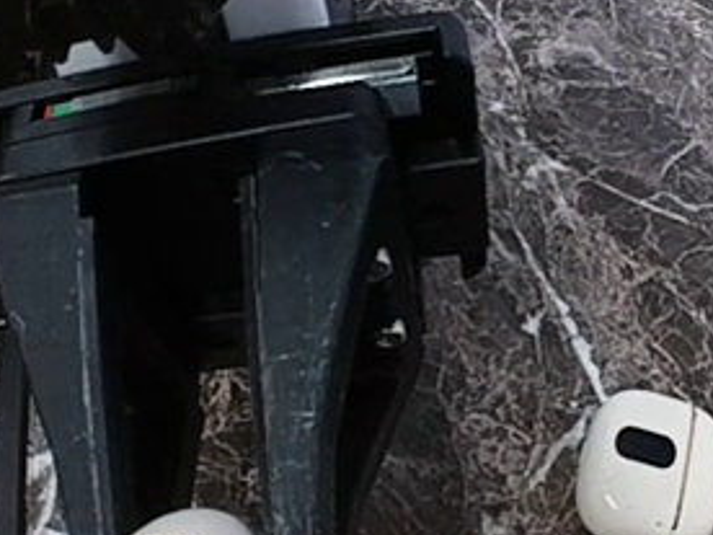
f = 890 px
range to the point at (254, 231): 13.2 cm
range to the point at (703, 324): 31.1 cm
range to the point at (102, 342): 13.1 cm
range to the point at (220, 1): 11.6 cm
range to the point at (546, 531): 25.3 cm
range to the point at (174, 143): 14.2 cm
